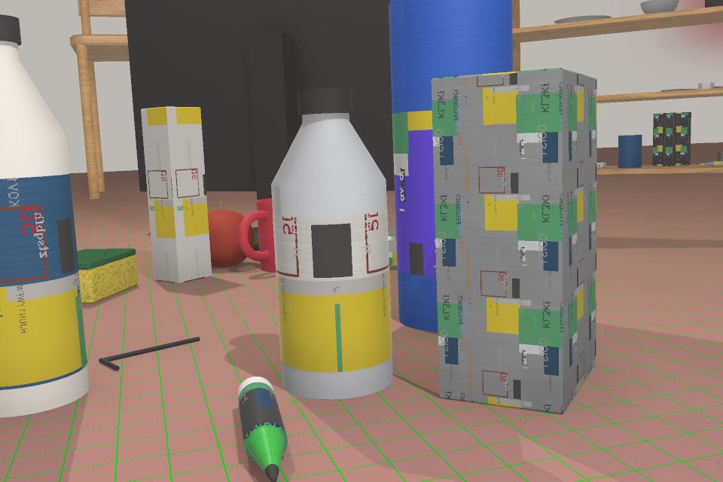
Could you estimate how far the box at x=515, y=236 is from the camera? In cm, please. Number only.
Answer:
36.0
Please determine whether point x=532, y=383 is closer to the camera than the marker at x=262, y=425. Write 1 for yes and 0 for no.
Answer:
0
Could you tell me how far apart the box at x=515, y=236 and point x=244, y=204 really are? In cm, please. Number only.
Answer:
140.1
